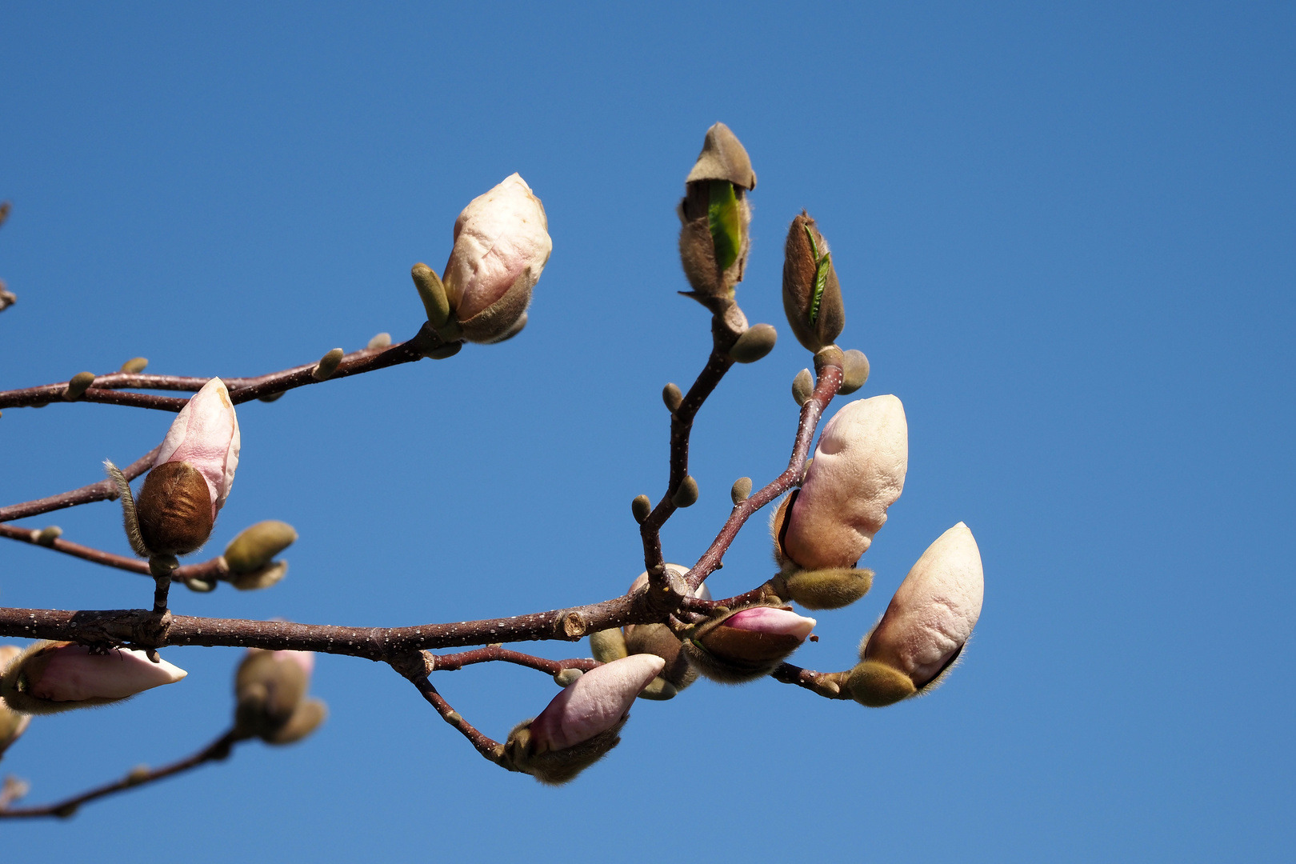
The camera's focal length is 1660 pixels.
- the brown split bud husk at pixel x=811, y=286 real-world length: 3.6 centimeters
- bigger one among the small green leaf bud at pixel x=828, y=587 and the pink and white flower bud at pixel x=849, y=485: the pink and white flower bud
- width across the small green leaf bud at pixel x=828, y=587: 0.9 centimeters
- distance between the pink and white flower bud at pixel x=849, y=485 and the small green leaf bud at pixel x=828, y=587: 2.5 centimeters
